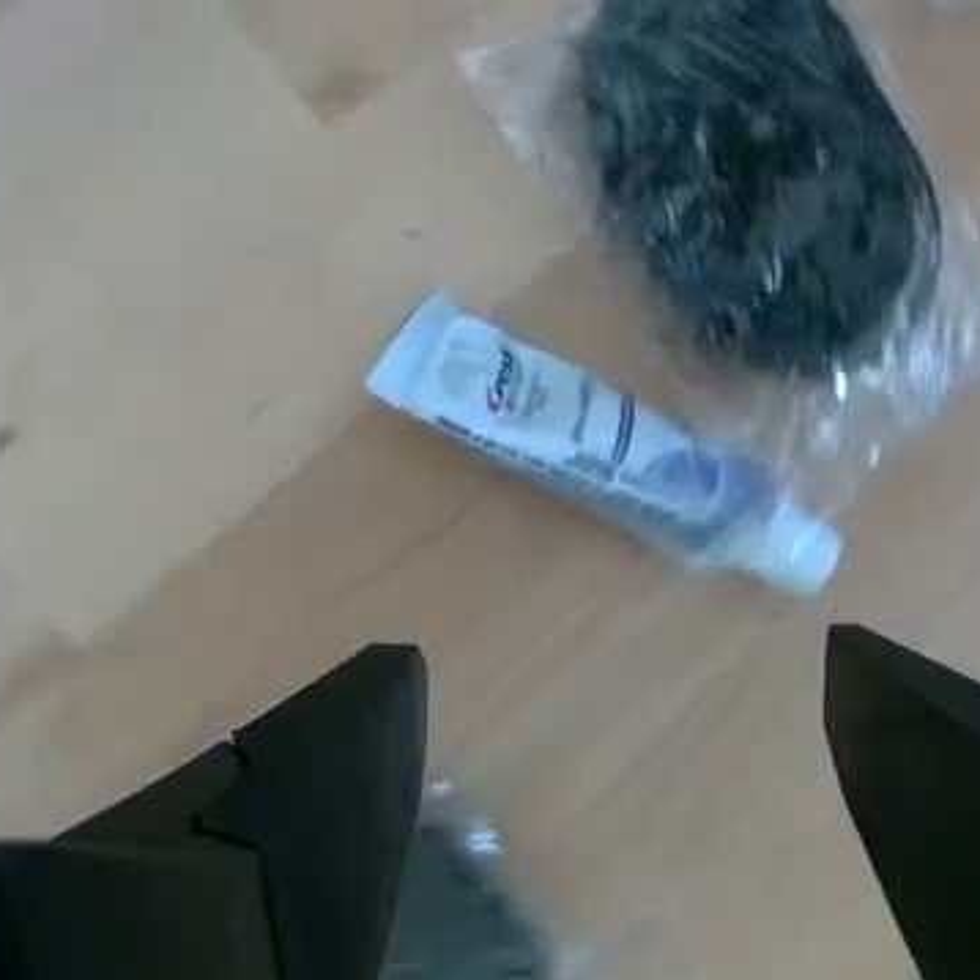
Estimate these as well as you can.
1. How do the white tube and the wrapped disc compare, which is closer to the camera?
The white tube is closest.
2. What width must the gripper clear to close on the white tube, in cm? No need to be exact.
Best guess: 2 cm.
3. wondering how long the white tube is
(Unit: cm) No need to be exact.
I'd say 10 cm.
